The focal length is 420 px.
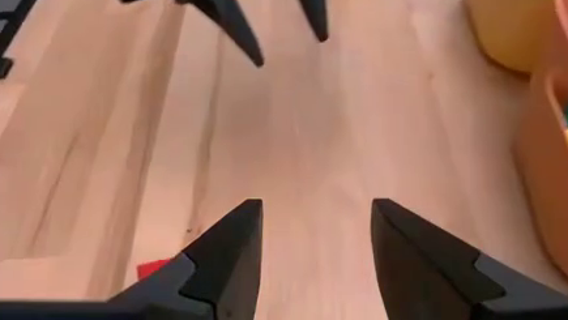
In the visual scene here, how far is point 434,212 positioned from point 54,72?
36.3cm

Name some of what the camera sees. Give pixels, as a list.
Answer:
- red block (150, 268)

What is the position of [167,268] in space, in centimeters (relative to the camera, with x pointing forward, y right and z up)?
(7.0, -1.9, -1.8)

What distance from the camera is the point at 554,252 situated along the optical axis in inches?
10.06

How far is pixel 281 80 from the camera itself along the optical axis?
0.38 m

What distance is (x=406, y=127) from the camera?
13.24 inches

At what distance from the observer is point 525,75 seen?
1.183 ft

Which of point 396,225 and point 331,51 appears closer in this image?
point 396,225

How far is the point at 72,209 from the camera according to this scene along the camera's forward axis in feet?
1.02

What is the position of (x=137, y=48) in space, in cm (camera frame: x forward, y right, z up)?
(41.5, -14.5, 11.0)

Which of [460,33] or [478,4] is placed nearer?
[478,4]

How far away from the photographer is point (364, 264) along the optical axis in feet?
0.90

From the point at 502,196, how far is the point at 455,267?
256mm

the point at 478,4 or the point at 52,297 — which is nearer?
the point at 52,297

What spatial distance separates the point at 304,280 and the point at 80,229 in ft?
0.54

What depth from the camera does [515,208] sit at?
29.0 cm

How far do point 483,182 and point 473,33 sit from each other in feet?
0.55

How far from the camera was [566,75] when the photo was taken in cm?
22.2
